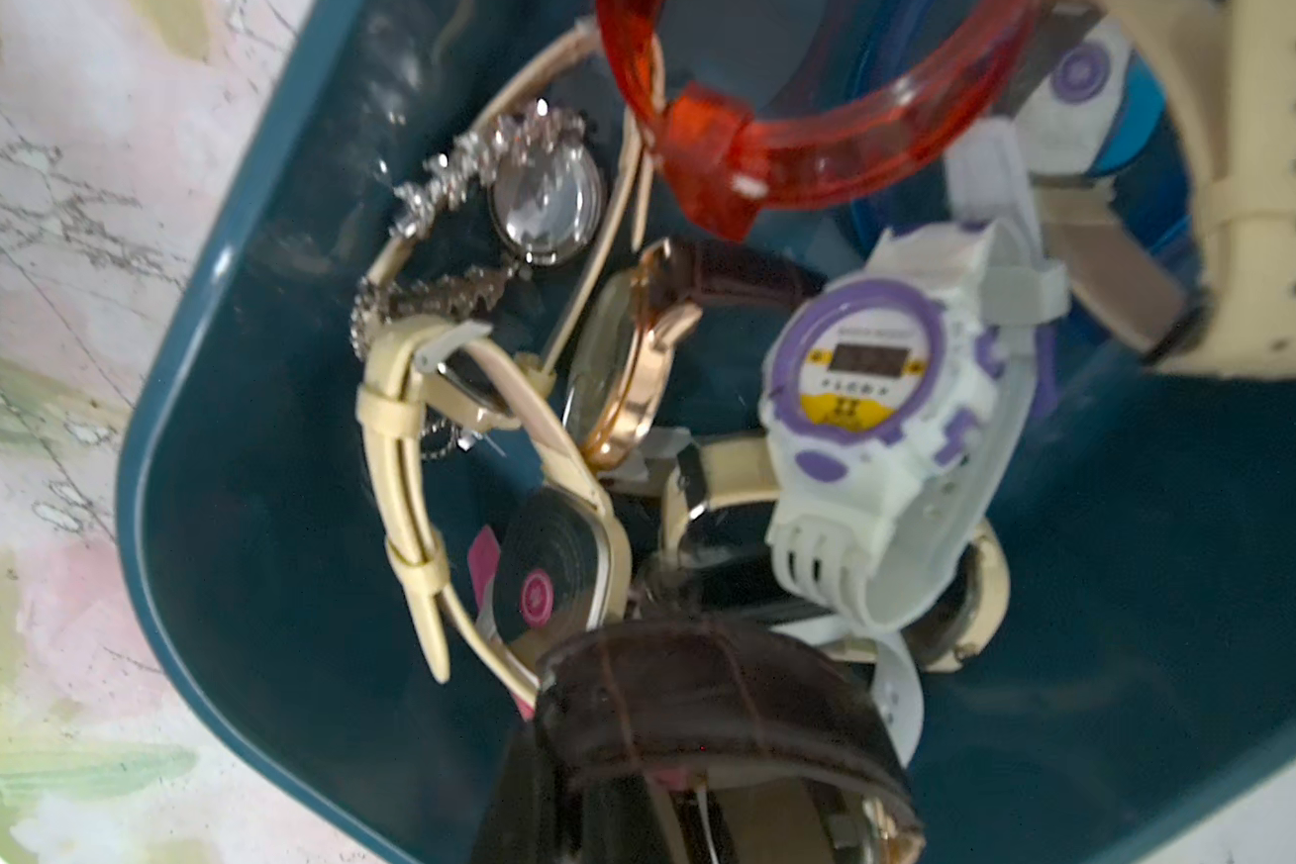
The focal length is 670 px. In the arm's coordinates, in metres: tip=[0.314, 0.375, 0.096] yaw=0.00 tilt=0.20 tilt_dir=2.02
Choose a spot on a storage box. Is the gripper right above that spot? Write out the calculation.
Storage box: at (252, 413)
Going straight down, the gripper lands at: (576, 614)
Offset right in the image ≈ -0.062 m
Offset up in the image ≈ 0.034 m
Image right, in the arm's axes = (cos(yaw), sin(yaw)) = (cos(0.00), sin(0.00)) = (1.000, 0.000)
Image up, in the arm's axes = (-sin(yaw), cos(yaw)) = (0.000, 1.000)
Move = offset right × image right + offset up × image up = -0.062 × (1.000, 0.000) + 0.034 × (0.000, 1.000) = (-0.062, 0.034) m
New position = tip + move = (0.314, 0.375) + (-0.062, 0.034) = (0.252, 0.409) m
Length of the move = √((-0.062)² + 0.034²) = 0.071 m
Lined up (within 0.02 m)? 0.071 ≥ 0.02, so no
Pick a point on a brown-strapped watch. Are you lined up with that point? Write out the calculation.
Brown-strapped watch: at (715, 702)
Going straight down, the gripper lands at: (576, 614)
Offset right in the image ≈ 0.021 m
Offset up in the image ≈ 0.014 m (as if seen from straight overhead; perspective puts the point's pixel below the landing spot)
Image right, in the arm's axes = (cos(yaw), sin(yaw)) = (cos(0.00), sin(0.00)) = (1.000, 0.000)
Image up, in the arm's axes = (-sin(yaw), cos(yaw)) = (0.000, 1.000)
Move = offset right × image right + offset up × image up = 0.021 × (1.000, 0.000) + 0.014 × (0.000, 1.000) = (0.021, 0.014) m
New position = tip + move = (0.314, 0.375) + (0.021, 0.014) = (0.335, 0.389) m
Length of the move = √(0.021² + 0.014²) = 0.025 m
Lined up (within 0.02 m)? 0.025 ≥ 0.02, so no
